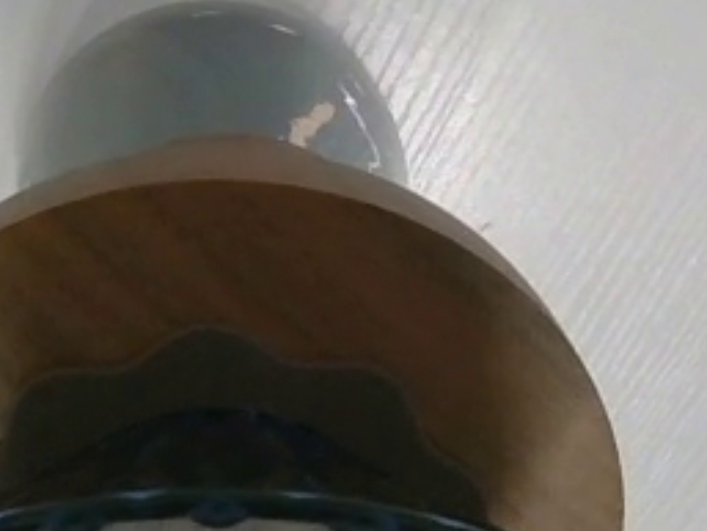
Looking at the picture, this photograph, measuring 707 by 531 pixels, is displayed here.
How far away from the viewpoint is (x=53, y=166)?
24.8cm

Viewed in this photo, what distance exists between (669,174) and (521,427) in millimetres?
162

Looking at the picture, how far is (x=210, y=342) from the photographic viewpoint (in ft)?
0.394

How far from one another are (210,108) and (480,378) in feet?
0.458

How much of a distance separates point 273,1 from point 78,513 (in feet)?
0.581

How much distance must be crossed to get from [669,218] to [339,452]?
7.17 inches

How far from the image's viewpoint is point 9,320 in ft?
0.379

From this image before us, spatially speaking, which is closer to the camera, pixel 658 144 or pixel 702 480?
pixel 658 144

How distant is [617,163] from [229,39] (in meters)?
0.099

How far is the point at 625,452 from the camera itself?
1.008 feet

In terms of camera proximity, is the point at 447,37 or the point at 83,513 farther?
the point at 447,37

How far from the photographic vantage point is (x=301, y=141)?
0.254 meters

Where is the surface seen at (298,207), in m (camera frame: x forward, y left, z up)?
(0.116, 0.006, 0.006)

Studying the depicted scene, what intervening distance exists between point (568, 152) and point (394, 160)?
0.139ft

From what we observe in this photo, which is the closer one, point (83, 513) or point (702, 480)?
point (83, 513)

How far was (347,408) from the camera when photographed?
0.124m

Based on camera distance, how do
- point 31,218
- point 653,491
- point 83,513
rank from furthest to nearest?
point 653,491, point 31,218, point 83,513

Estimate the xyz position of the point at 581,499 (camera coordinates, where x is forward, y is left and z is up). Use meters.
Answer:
(0.133, -0.028, -0.029)

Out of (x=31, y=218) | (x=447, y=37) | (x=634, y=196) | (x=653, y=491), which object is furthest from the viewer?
(x=653, y=491)

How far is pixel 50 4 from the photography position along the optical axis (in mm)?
236

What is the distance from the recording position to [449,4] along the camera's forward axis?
0.819 feet

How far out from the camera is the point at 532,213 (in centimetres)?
27.3

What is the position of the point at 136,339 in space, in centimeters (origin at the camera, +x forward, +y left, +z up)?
(11.9, 2.4, -0.8)
